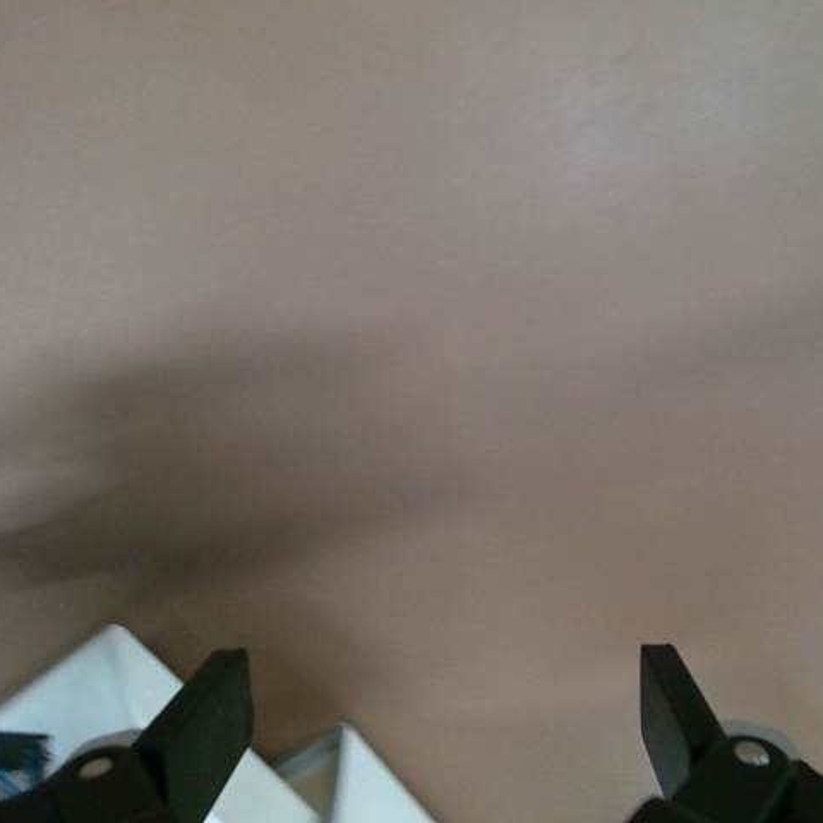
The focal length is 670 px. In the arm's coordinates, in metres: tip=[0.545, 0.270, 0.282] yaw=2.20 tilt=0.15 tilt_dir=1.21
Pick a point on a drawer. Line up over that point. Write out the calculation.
Drawer: at (91, 703)
Where the gripper would land: (432, 403)
Error right in the image ≈ -0.232 m
Error up in the image ≈ -0.189 m
Image right, in the arm's axes = (cos(yaw), sin(yaw)) = (cos(2.20), sin(2.20)) = (-0.589, 0.808)
Image up, in the arm's axes = (-sin(yaw), cos(yaw)) = (-0.808, -0.589)
Move = error right * image right + error up * image up = -0.232 * (-0.589, 0.808) + (-0.189) * (-0.808, -0.589) = (0.289, -0.076) m
Goal = tip + move = (0.545, 0.270) + (0.289, -0.076) = (0.834, 0.194) m
Length of the move = sqrt(0.289^2 + (-0.076)^2) = 0.299 m
Lined up already (within 0.02 m)? 0.299 >= 0.02, so no
